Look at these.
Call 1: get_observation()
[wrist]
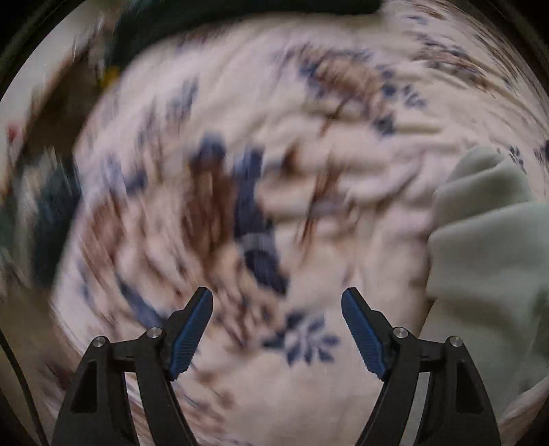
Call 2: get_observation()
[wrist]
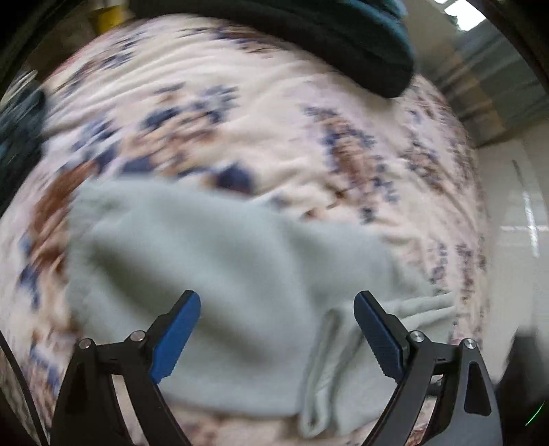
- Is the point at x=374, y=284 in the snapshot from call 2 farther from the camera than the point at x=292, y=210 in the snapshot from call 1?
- Yes.
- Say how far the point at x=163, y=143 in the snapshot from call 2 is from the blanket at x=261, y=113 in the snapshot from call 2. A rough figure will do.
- 14 centimetres.
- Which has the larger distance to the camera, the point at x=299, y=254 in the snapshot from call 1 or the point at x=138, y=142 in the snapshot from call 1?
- The point at x=138, y=142 in the snapshot from call 1.
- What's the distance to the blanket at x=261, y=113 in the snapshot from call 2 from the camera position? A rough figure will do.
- 27 centimetres.
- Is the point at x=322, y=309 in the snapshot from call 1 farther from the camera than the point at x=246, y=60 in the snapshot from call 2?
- No.
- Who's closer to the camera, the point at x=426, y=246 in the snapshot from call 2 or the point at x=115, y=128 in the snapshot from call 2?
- The point at x=115, y=128 in the snapshot from call 2.
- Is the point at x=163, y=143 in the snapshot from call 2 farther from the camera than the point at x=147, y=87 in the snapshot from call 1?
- No.
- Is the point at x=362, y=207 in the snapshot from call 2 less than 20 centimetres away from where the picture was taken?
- No.
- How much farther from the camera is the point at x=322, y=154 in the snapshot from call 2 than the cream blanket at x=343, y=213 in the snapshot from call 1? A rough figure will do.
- 11 centimetres.
